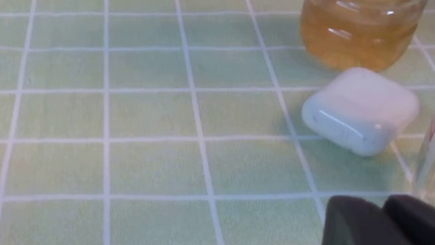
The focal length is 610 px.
Give me the width of the little white case at <361, 110>, please. Measure in cm. A rough figure will do. Return JSON.
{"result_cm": 4}
How far is the little white case at <361, 110> from where the picture was taken (cm)? A rough figure will do. Return JSON.
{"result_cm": 30}
